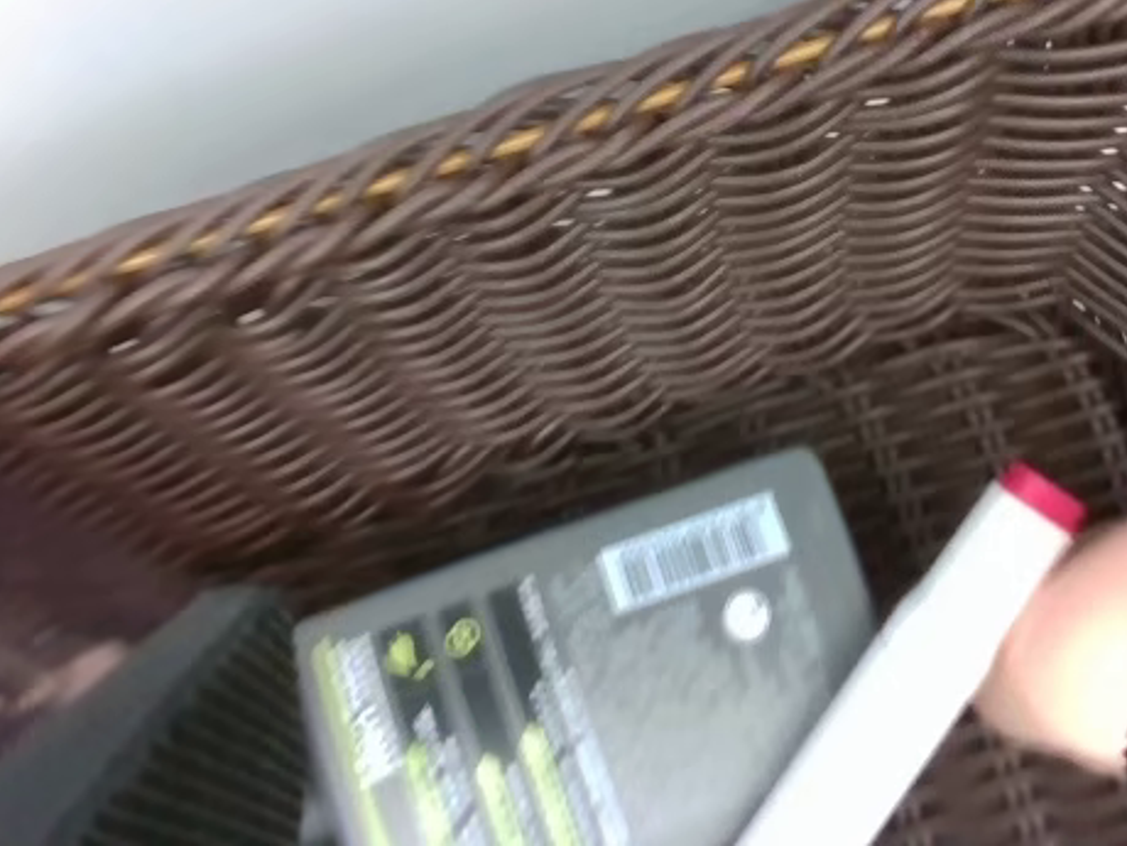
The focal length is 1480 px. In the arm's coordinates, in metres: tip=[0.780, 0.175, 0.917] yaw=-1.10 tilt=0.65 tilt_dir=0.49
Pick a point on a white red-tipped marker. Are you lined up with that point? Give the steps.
White red-tipped marker: at (919, 663)
Spot straight below the gripper: (709, 636)
Gap right in the image ≈ 0.034 m
Gap up in the image ≈ -0.005 m
Image right, in the arm's axes = (cos(yaw), sin(yaw)) = (cos(-1.10), sin(-1.10)) = (0.454, -0.891)
Image up, in the arm's axes = (-sin(yaw), cos(yaw)) = (0.891, 0.454)
Move = gap right × image right + gap up × image up = 0.034 × (0.454, -0.891) + (-0.005) × (0.891, 0.454) = (0.011, -0.033) m
New position = tip + move = (0.780, 0.175) + (0.011, -0.033) = (0.791, 0.142) m
Distance to move = √(0.011² + (-0.033)²) = 0.035 m
Lined up (within 0.02 m)? 0.035 ≥ 0.02, so no
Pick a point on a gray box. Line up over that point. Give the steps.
Gray box: at (591, 675)
Spot straight below the gripper: (709, 636)
Gap right in the image ≈ -0.020 m
Gap up in the image ≈ -0.007 m
Image right, in the arm's axes = (cos(yaw), sin(yaw)) = (cos(-1.10), sin(-1.10)) = (0.454, -0.891)
Image up, in the arm's axes = (-sin(yaw), cos(yaw)) = (0.891, 0.454)
Move = gap right × image right + gap up × image up = -0.020 × (0.454, -0.891) + (-0.007) × (0.891, 0.454) = (-0.015, 0.015) m
New position = tip + move = (0.780, 0.175) + (-0.015, 0.015) = (0.765, 0.190) m
Distance to move = √((-0.015)² + 0.015²) = 0.021 m
Lined up before the move (within 0.02 m)? 0.021 ≥ 0.02, so no
